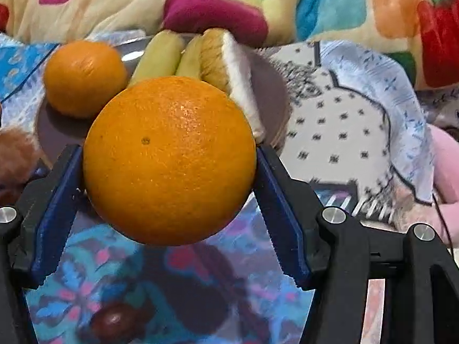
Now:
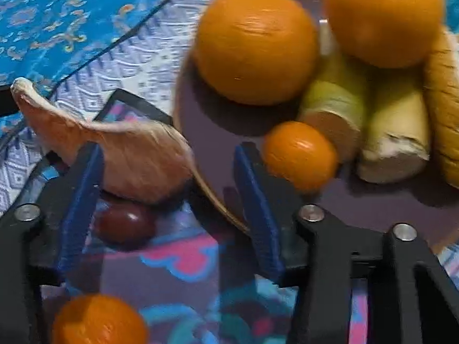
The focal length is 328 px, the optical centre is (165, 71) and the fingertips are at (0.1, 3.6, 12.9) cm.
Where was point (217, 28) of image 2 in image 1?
[51, 71]
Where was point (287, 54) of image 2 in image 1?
[95, 79]
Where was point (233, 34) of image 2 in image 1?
[59, 72]
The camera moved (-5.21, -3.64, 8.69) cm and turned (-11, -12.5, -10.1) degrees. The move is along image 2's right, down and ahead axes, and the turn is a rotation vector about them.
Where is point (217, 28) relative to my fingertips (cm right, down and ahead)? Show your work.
Same point in image 1: (51, 71)
Lens distortion: too large to triangulate
Depth by eye ≈ 15.6 cm
Right of the camera = (x - centre x) × depth / focal length = (217 - 165) × 15.6 / 328 = 2.5 cm
Down from the camera = (y - centre y) × depth / focal length = (28 - 71) × 15.6 / 328 = -2.0 cm
From the fingertips = (right, down, depth) - fingertips = (2.5, -2.0, 15.6) - (0.1, 3.6, 12.9) = (2.4, -5.6, 2.7) cm
If I closed now, would that point be between the fingertips? no
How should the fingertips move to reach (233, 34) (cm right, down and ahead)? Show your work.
Same point in image 1: (59, 72)
Lens distortion: small
Corrected for the turn = (59, 72) rotated by (11, 12.5, 10.1) degrees = (139, -2)
Shift in x = 139 - 233 = -94 px
Pixels from centre = 139 - 165 = -26 px
Depth = (focal length × move right - pixels from centre × move ahead) / shift = (328 × (-5.21) - (-26) × 8.69) / (-94) = (-1708.88 - (-225.94)) / (-94) = -1482.94 / (-94) = 15.8 cm
Right of the camera = (x - centre x) × depth / focal length = (233 - 165) × 15.8 / 328 = 3.3 cm
Down from the camera = (y - centre y) × depth / focal length = (34 - 71) × 15.8 / 328 = -1.8 cm
From the fingertips = (right, down, depth) - fingertips = (3.3, -1.8, 15.8) - (0.1, 3.6, 12.9) = (3.2, -5.4, 2.9) cm
If I closed now, would that point be between the fingertips? no
